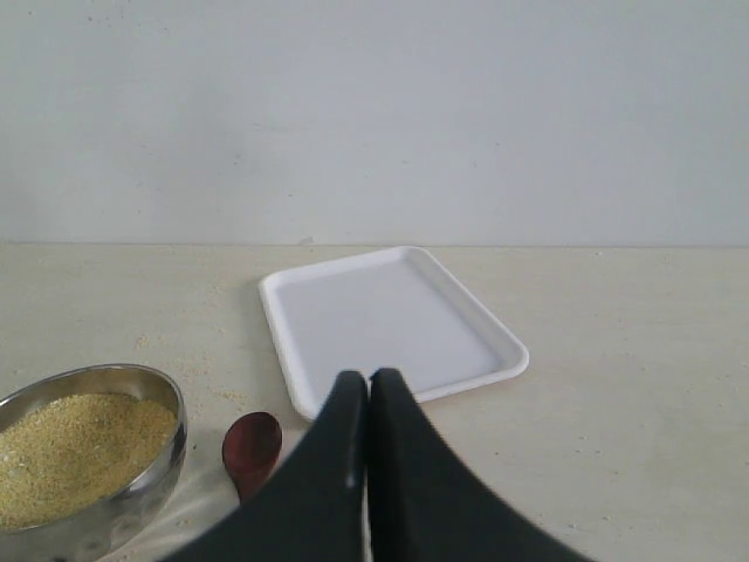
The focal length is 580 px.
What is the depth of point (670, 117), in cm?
58.7
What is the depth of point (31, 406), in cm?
38.8
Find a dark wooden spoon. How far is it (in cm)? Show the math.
Position in the image: (253, 439)
Endpoints: (222, 457), (277, 457)
Size in the image = 277 - 222 = 55 px
True size ~ 3.7 cm
Distance = focal length * true size / size in the image = 580 * 3.7 / 55 = 39.0 cm
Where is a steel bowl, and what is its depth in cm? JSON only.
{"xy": [78, 537], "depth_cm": 29.7}
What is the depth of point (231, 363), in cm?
50.7
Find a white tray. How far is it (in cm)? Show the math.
Position in the image: (365, 313)
Endpoints: (277, 351), (486, 308)
Size in the image = sqrt((486 - 277)**2 + (351 - 308)**2) = 213 px
True size ~ 19.6 cm
Distance = focal length * true size / size in the image = 580 * 19.6 / 213 = 53.4 cm
